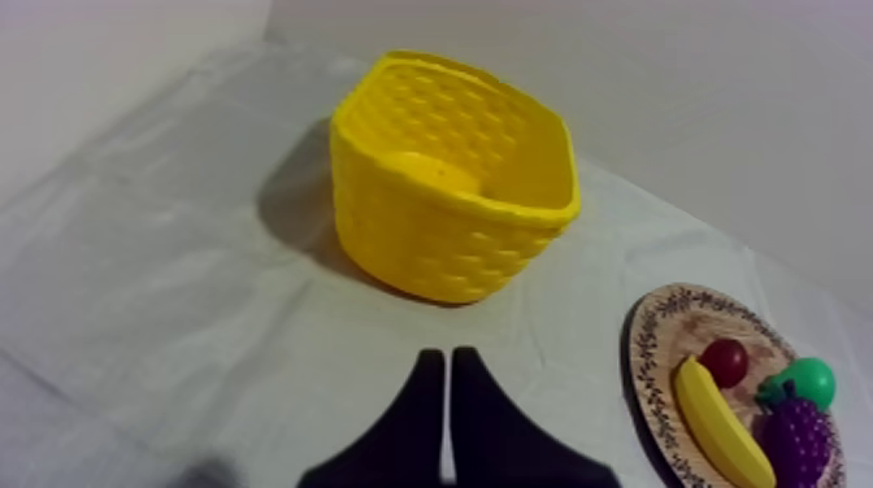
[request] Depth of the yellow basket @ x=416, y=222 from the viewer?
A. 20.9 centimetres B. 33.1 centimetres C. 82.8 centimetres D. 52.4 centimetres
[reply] B
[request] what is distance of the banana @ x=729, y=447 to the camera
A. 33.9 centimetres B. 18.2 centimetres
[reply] A
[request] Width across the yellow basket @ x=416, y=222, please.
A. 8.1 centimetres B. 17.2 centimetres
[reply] B
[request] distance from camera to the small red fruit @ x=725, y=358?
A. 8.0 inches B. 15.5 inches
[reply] B
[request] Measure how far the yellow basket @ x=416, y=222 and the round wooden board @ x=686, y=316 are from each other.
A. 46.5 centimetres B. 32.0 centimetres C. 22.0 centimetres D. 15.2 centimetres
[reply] B
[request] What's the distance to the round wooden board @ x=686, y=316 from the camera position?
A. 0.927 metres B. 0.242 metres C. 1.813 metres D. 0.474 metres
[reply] D
